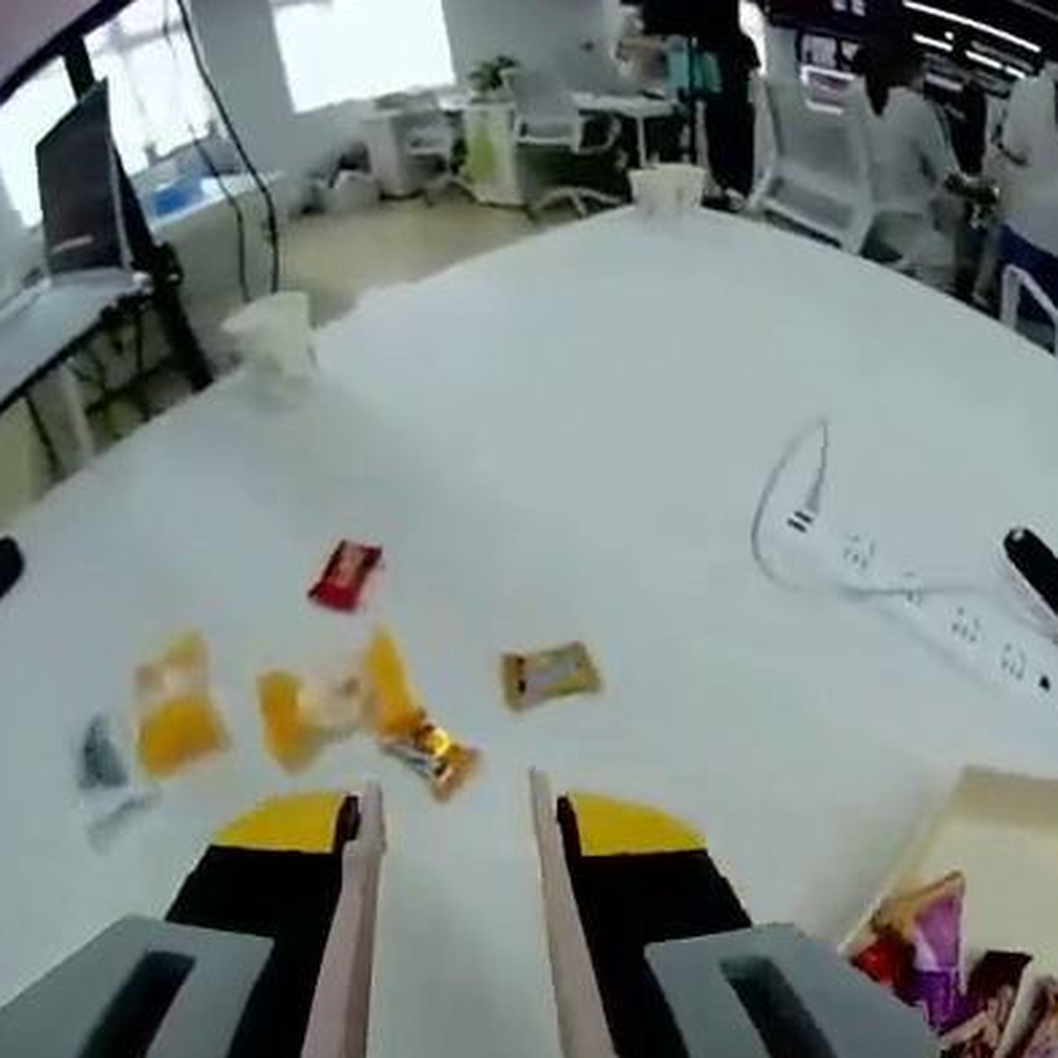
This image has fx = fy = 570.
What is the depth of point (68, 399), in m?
1.52
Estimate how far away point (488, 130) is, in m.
3.02
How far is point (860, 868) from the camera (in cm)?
16.7
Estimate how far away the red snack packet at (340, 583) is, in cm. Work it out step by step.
Actual span ≈ 4.0 cm
Edges: (328, 607), (360, 545)
Span in pixels = √((360 − 328)² + (607 − 545)²) = 70 px
Distance = focal length × actual span ÷ span in pixels = 570 × 4.0 ÷ 70 = 32.6 cm
